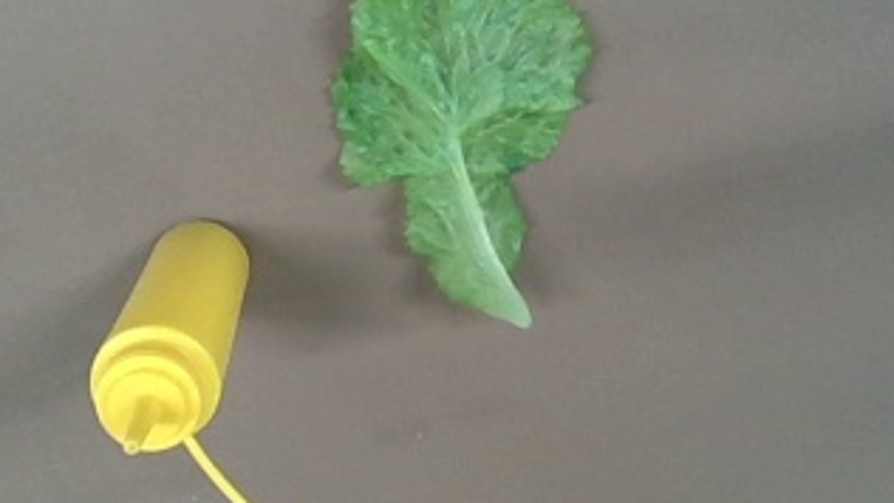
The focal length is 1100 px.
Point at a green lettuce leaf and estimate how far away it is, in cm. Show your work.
Location: (456, 86)
Edge pixels: (334, 102), (549, 151)
Size in the image = √((549 − 334)² + (151 − 102)²) = 221 px
True size ≈ 10.4 cm
Distance from the camera = focal length × true size / size in the image = 1100 × 10.4 / 221 = 51.8 cm
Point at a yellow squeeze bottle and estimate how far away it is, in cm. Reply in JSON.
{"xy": [162, 363], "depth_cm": 38.8}
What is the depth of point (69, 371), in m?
0.551
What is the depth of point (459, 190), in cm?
50.2
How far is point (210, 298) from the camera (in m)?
0.446
